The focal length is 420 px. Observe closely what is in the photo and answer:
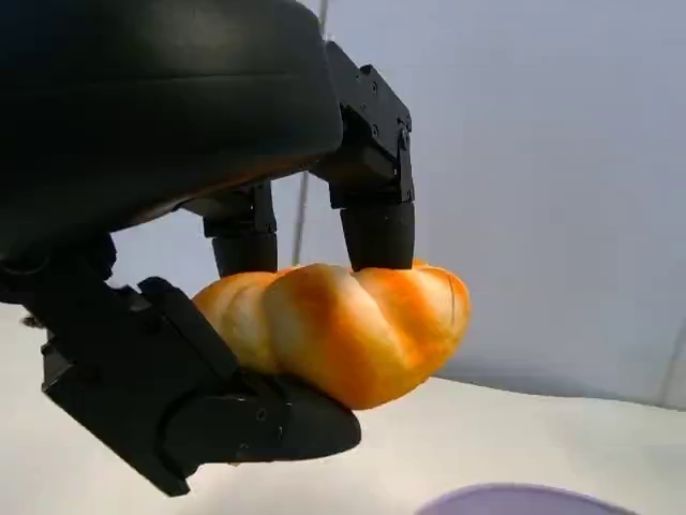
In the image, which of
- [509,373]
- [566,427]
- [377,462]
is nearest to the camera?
[377,462]

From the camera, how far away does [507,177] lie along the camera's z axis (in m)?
0.40

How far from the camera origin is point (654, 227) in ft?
1.24

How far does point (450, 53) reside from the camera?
39.5 cm

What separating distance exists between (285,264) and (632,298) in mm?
351

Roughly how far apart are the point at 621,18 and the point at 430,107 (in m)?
0.17

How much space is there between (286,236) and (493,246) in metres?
0.22

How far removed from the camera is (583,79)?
1.217ft

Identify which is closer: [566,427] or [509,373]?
[566,427]

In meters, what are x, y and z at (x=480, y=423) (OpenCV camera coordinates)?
(0.109, 0.136, 0.347)

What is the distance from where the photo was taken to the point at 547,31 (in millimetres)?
371

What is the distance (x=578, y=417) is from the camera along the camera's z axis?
0.38 metres

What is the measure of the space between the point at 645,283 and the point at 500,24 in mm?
275

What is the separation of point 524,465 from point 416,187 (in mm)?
261

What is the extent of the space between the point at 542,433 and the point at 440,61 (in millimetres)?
344

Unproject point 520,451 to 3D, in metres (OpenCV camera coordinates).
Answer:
(0.128, 0.144, 0.314)

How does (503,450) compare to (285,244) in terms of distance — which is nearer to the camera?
(503,450)

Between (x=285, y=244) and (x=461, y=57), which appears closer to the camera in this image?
(x=461, y=57)

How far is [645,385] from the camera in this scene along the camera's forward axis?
407 mm

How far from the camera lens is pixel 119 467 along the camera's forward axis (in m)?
0.25

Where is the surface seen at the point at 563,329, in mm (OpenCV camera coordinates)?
(212, 70, 415)

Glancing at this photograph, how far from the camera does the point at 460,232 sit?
424 millimetres

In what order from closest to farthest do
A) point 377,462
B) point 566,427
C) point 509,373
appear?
1. point 377,462
2. point 566,427
3. point 509,373
